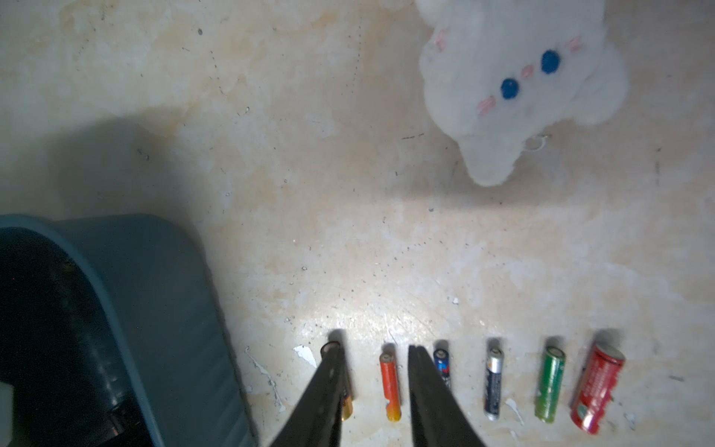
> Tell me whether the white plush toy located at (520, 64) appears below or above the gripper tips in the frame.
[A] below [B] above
[B]
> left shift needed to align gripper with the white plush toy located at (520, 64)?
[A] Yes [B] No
[B]
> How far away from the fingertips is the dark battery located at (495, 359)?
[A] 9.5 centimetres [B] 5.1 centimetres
[A]
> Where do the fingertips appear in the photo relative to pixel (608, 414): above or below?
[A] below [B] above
[B]
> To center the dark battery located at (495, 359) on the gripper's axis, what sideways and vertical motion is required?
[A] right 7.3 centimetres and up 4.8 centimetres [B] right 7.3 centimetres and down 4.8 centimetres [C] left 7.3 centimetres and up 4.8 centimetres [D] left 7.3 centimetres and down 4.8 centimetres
[B]
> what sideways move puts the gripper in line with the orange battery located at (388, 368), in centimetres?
right 1.1 centimetres
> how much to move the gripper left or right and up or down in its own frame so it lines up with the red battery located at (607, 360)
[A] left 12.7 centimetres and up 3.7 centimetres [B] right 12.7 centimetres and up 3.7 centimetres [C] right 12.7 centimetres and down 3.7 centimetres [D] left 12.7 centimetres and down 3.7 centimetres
[C]
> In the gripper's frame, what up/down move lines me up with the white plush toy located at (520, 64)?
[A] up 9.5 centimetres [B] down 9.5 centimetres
[A]
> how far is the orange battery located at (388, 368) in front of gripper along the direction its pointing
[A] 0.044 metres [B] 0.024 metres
[A]
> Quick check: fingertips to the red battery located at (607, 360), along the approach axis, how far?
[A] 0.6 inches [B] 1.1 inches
[B]
